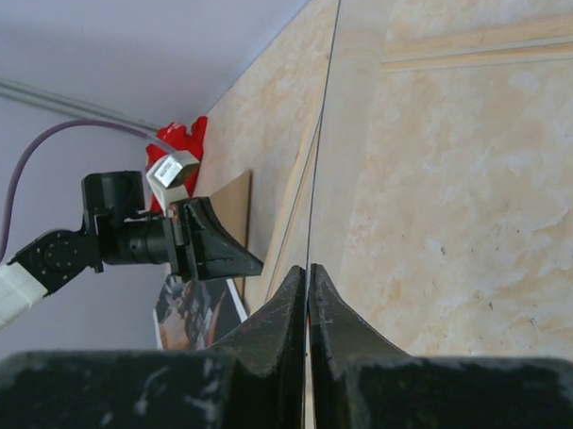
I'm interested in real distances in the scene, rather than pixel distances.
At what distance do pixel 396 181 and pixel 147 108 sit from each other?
2.432 ft

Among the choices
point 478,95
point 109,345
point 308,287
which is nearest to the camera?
point 308,287

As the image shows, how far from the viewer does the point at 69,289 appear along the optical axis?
85.6 centimetres

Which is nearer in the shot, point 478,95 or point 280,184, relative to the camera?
point 478,95

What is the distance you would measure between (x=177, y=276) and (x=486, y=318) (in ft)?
1.146

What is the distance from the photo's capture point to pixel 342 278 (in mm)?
401

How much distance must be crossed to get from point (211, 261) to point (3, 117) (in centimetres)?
66.1

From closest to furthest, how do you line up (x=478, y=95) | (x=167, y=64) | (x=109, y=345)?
(x=478, y=95) < (x=167, y=64) < (x=109, y=345)

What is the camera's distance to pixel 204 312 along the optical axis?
674 mm

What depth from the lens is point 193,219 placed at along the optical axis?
50.0 cm

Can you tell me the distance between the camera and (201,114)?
3.104 ft

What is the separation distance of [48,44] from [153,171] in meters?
0.461

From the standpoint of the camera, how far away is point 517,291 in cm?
24.9

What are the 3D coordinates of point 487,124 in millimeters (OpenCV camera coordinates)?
(150, -67, 293)

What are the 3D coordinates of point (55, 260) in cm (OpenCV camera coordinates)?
(-26.0, 5.2, 47.9)

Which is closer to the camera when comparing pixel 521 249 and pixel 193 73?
pixel 521 249

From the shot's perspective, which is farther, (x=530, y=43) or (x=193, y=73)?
(x=193, y=73)

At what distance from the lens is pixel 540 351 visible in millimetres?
230

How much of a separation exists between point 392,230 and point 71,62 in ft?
2.448

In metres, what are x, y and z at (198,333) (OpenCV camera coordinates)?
(-0.142, 0.194, 0.676)

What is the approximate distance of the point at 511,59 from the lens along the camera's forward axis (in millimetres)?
286

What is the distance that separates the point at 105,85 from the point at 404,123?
0.722 metres

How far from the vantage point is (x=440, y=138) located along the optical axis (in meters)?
0.329
